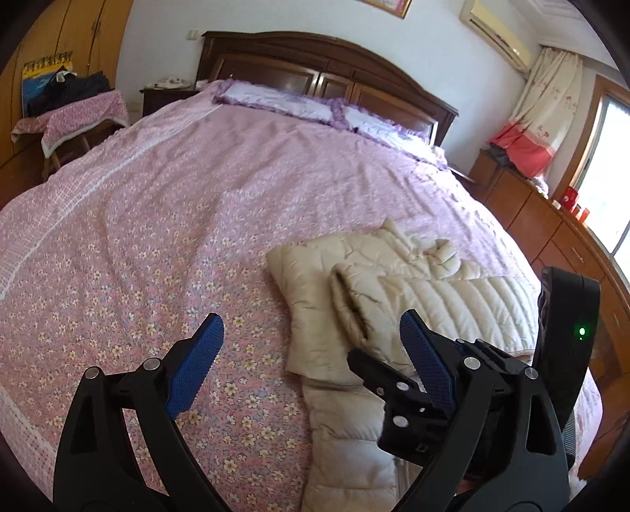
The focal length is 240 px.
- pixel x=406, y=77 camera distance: 138 cm.
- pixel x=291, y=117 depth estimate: 106 cm.
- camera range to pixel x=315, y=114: 115 cm.
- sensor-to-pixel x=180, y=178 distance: 39 cm.
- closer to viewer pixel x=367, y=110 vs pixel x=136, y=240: Pixel x=136, y=240.
